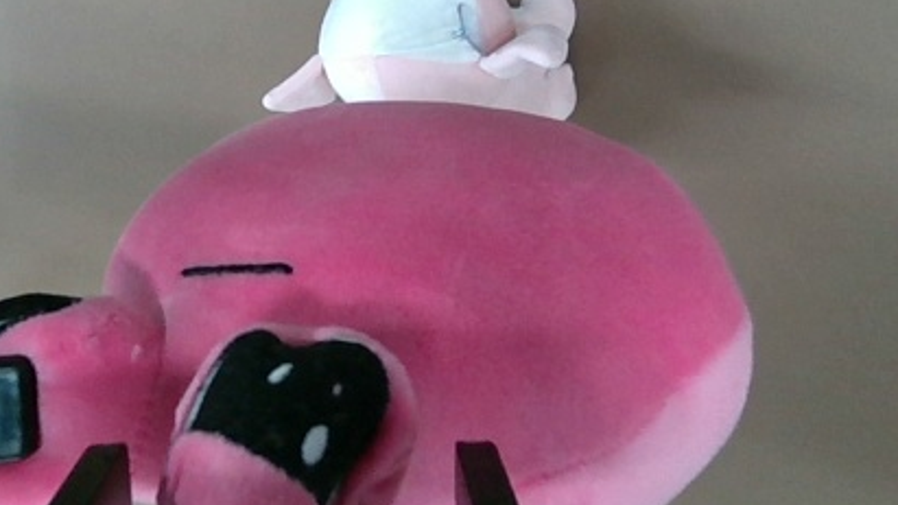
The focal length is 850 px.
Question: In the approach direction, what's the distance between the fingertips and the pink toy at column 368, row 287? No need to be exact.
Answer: 3 cm.

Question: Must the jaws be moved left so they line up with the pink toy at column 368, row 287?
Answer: No.

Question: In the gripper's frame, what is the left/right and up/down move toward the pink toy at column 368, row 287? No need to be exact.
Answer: 2 cm to the right, 3 cm up.

